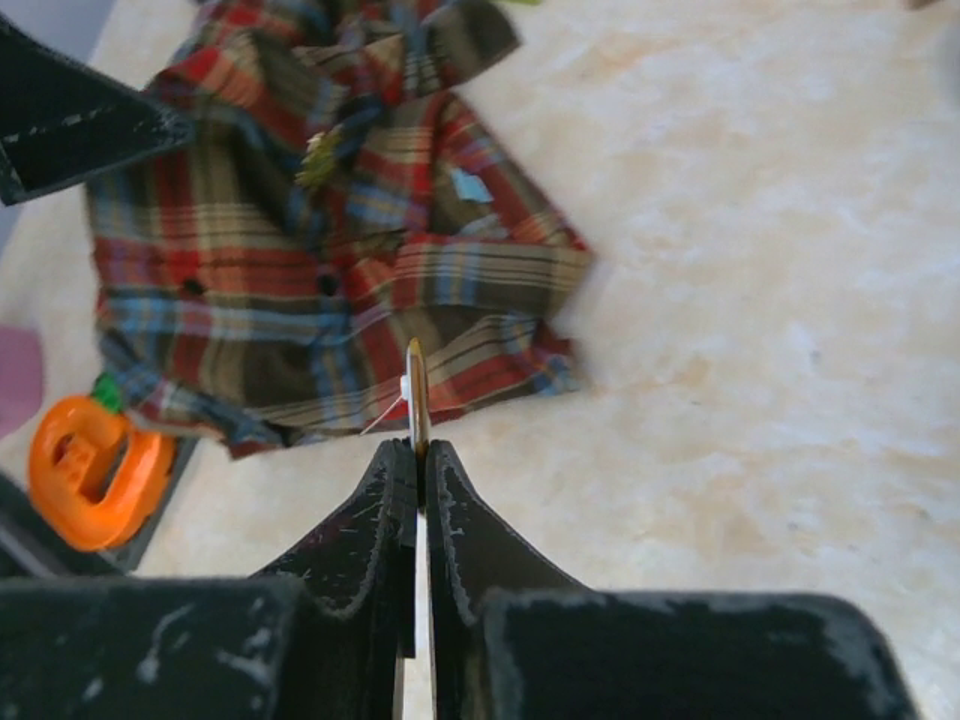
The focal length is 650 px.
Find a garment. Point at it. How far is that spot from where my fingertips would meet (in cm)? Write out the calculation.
Where the fingertips would meet: at (421, 454), depth: about 14.9 cm
Garment: at (312, 284), depth: about 36.4 cm
Forward = object depth - fingertip depth = 36.4 - 14.9 = 21.5 cm
Right of the fingertips: about -6.7 cm
Down from the fingertips: about -6.5 cm
Total distance = sqrt(forward^2 + right^2 + down^2) = sqrt(21.5^2 + (-6.7)^2 + (-6.5)^2) = 23.4 cm
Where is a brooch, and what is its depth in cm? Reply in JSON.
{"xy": [417, 395], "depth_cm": 14.8}
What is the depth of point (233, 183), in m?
0.339
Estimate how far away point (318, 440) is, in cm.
42.2
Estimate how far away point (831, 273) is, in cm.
32.1
